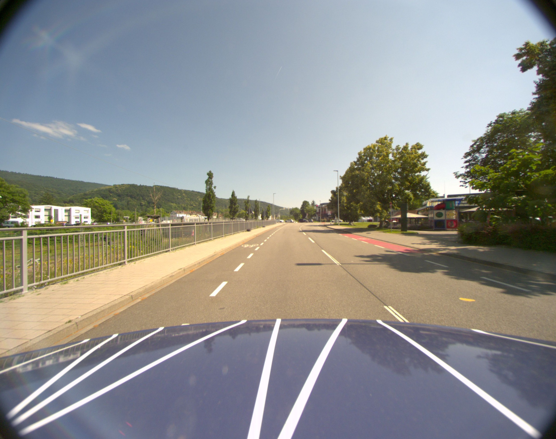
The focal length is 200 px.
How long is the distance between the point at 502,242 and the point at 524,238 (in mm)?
1506

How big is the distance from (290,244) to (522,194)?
13.0 m

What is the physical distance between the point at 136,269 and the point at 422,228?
31304mm

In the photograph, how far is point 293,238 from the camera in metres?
16.0

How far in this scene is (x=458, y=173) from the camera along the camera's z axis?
17774 millimetres

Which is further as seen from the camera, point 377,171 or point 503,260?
point 377,171

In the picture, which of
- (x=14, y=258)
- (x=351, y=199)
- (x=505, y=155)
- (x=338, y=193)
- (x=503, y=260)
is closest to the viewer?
(x=14, y=258)

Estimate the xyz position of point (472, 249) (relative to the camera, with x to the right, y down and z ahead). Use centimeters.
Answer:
(925, 131, 933)

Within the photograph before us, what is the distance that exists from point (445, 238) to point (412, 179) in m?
8.52

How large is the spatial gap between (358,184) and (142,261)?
21.2 meters

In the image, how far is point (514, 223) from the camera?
9518mm

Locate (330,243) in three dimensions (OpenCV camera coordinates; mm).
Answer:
(3279, 1417, 12509)

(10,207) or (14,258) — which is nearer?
(14,258)

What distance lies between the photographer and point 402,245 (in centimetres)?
1153

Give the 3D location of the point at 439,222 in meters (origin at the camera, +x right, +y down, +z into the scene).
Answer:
(21.09, 0.13, 25.62)

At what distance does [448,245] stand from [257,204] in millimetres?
31494

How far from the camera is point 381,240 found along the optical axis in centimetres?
1412

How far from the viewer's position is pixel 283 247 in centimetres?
1126

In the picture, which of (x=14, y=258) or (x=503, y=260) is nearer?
(x=14, y=258)

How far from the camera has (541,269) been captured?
559cm

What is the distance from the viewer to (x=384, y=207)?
22.2m

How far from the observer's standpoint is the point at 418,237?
15.5 meters

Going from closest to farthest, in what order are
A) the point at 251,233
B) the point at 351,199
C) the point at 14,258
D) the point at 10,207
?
1. the point at 14,258
2. the point at 251,233
3. the point at 351,199
4. the point at 10,207
